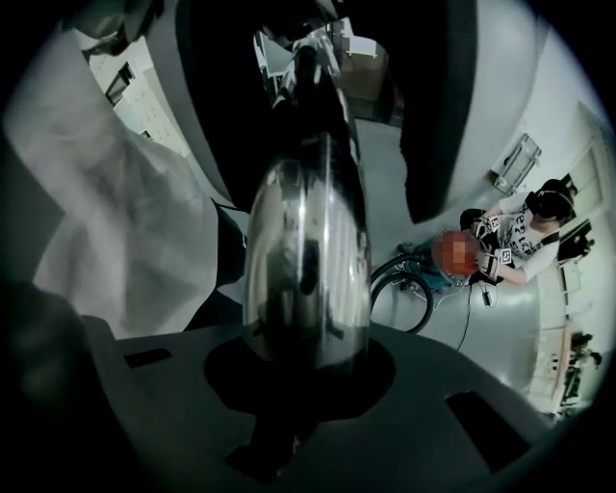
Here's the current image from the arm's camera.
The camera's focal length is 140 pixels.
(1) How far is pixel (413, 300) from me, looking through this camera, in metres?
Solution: 0.836
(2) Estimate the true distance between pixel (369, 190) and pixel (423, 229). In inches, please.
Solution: 23.6
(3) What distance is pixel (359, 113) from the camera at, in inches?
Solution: 71.0
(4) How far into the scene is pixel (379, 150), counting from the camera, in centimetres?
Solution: 150.3
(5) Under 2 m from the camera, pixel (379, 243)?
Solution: Yes
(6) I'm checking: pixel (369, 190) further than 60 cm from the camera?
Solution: Yes
